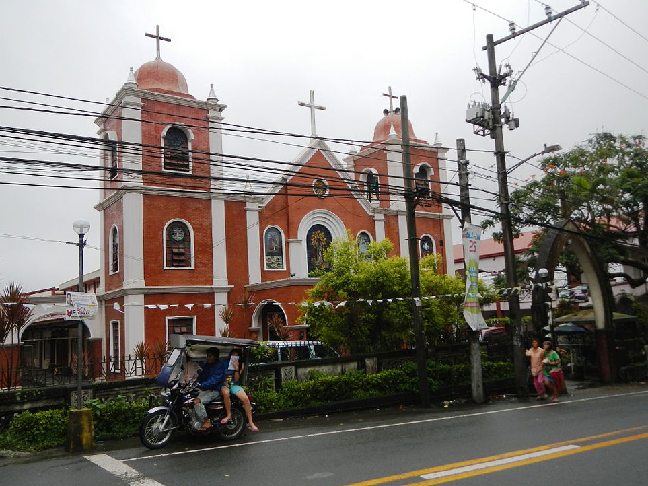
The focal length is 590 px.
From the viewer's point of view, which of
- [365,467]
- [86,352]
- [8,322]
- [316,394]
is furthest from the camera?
[86,352]

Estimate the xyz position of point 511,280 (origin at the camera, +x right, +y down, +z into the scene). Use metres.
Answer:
(5.49, 1.09, 17.12)

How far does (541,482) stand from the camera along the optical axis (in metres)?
6.76

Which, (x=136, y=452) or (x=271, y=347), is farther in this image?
(x=271, y=347)

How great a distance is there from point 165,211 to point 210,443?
16993 mm

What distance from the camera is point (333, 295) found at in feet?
57.8

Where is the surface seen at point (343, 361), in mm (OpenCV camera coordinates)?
(518, 3150, 15543)

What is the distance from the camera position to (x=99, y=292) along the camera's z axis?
27210 millimetres

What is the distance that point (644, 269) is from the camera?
91.1ft

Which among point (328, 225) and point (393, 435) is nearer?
point (393, 435)

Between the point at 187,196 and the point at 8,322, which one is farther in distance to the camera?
the point at 187,196

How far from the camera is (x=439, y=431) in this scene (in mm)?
10529

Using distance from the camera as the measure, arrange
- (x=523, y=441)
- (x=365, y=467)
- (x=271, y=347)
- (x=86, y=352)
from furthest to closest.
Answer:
(x=86, y=352) → (x=271, y=347) → (x=523, y=441) → (x=365, y=467)

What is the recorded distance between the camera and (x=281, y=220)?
29.0 meters

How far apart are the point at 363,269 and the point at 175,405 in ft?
26.9

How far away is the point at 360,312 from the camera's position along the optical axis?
56.9 feet

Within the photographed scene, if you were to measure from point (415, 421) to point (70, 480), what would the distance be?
687cm

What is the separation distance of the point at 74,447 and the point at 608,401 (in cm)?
1246

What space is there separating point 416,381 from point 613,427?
646 cm

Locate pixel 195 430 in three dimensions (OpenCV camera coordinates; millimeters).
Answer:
(-2207, 3218, 10066)

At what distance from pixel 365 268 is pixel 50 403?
9077 mm

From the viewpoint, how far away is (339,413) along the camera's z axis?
14.4m

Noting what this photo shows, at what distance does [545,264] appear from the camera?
18.6 m
